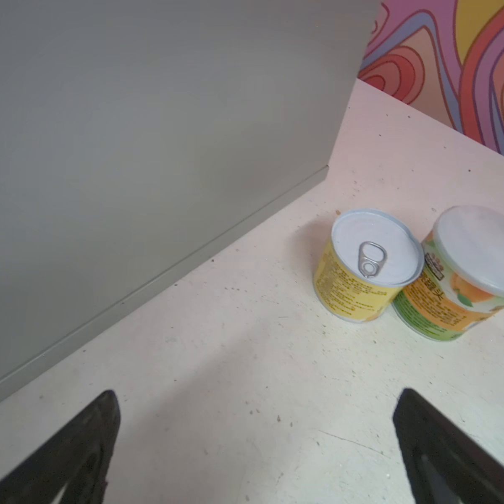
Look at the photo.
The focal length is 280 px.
Tell me if the can near (370, 261) is further right than the fingers. Answer in JSON.
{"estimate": true}
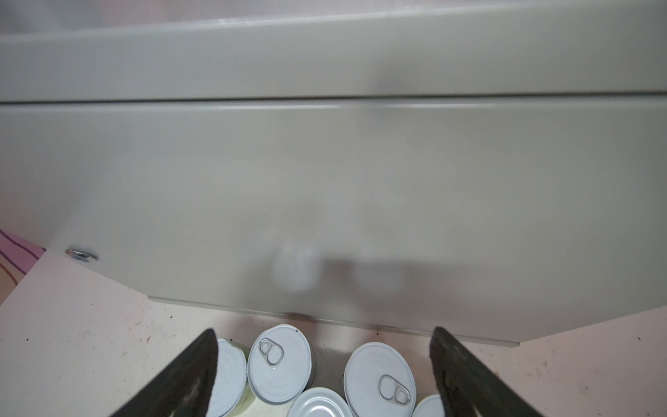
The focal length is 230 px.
Tell me if the can near (378, 379) is further right than the fingers. Answer in JSON.
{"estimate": true}
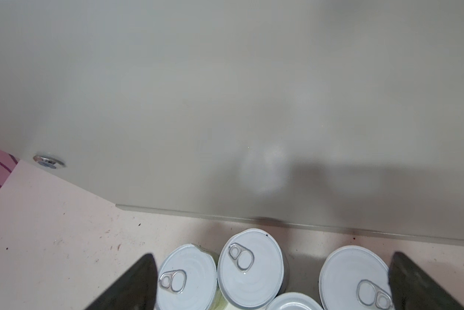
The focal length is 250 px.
Tell me if the small round lock near (44, 161) is further right than the fingers. Answer in JSON.
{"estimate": false}
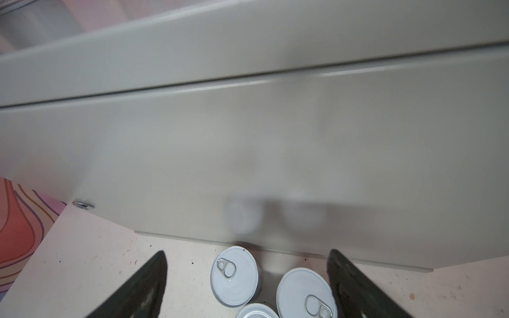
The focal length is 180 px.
Tell me if the can near (236, 272) is further right than the fingers. Answer in JSON.
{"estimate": false}
